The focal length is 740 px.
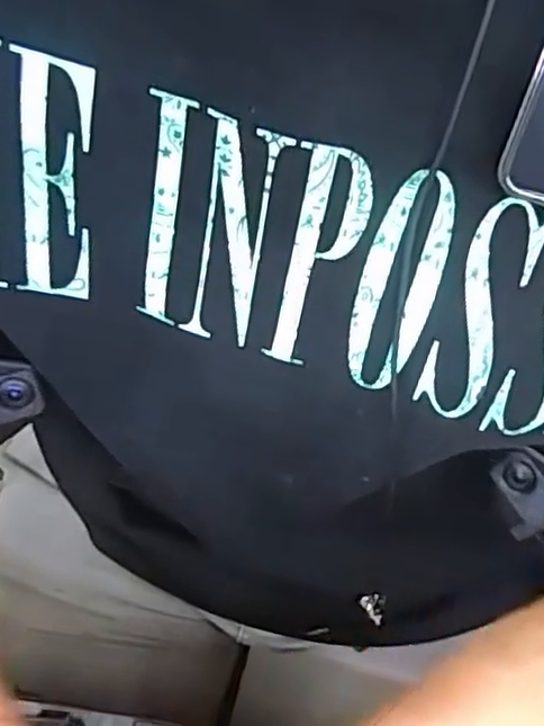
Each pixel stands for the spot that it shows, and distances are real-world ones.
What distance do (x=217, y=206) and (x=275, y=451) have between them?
81mm

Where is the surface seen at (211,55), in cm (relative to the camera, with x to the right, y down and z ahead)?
(-1.2, -6.5, 17.0)

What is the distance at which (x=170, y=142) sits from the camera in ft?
0.613

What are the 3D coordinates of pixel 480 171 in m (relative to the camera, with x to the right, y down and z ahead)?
(0.047, -0.042, 0.168)

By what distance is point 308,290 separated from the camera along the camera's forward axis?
20.0cm

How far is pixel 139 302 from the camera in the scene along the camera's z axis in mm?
212

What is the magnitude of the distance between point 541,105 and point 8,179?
0.126 meters

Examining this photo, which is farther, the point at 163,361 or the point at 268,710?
the point at 268,710

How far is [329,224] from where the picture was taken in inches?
7.40

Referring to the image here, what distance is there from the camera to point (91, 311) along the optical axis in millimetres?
216

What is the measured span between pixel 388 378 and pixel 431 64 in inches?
3.11

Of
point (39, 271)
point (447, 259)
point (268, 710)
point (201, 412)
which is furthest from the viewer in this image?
point (268, 710)

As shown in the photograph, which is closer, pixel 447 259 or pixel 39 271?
pixel 447 259

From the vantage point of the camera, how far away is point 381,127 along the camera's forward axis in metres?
0.170

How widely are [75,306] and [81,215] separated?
1.10 inches

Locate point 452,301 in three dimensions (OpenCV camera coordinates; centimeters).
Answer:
(4.5, -1.5, 18.7)

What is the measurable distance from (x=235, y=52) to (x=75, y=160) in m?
0.049

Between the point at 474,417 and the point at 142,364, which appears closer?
the point at 474,417

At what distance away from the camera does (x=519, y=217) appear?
0.173m

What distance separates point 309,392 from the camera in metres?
0.216

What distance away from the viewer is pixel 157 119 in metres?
0.184

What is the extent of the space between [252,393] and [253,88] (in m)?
0.085

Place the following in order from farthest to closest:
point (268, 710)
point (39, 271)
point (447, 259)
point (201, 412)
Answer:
point (268, 710), point (201, 412), point (39, 271), point (447, 259)
